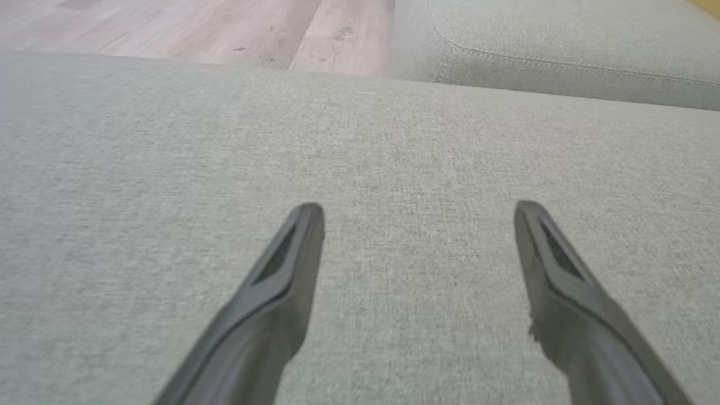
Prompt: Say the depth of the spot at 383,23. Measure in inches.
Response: ~63.9 in

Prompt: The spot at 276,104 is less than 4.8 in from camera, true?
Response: No

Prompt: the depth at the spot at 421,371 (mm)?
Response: ~151 mm

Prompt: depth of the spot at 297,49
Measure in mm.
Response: ~1362 mm

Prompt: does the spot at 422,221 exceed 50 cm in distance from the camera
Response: No

